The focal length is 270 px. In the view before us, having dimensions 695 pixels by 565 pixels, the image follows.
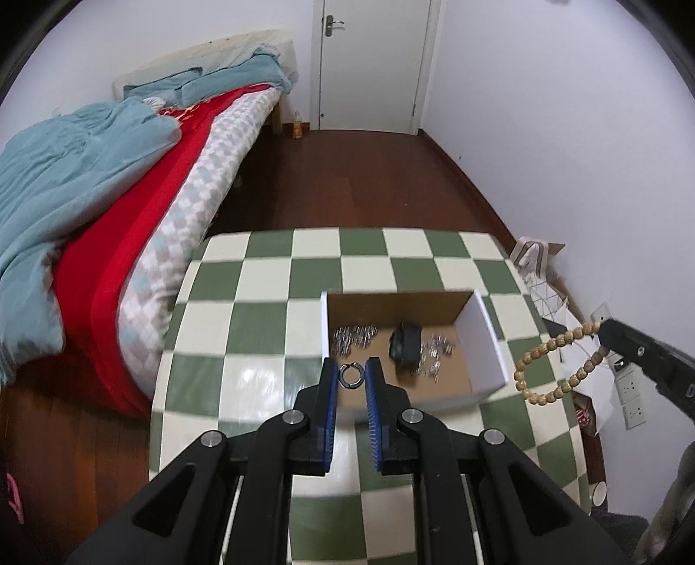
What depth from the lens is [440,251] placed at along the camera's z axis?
0.428m

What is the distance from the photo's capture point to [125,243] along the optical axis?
12.96 inches

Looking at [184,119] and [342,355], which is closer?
[342,355]

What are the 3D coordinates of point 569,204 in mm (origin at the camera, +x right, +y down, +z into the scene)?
(824, -340, 704)

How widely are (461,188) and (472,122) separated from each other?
0.447m

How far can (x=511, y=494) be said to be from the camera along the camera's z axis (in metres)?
0.039

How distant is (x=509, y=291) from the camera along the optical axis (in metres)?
0.386

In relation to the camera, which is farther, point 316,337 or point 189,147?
point 189,147

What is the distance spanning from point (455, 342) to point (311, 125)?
2.171 metres

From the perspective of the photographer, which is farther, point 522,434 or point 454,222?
point 454,222

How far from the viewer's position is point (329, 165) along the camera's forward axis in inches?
58.91

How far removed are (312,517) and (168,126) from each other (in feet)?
3.085

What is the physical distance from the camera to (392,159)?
1.627m

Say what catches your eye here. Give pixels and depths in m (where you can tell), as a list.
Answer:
- small dark metal ring [350, 375]
- open cardboard box [487, 343]: 0.260 m
- wooden bead bracelet [552, 365]
- green-and-cream checked worktop [269, 278]: 0.366 m

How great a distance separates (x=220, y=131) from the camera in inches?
27.38

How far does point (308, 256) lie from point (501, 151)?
124.8 centimetres

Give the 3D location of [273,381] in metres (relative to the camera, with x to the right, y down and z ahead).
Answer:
(-0.085, 0.097, 0.279)

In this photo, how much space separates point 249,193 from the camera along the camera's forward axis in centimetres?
126.5
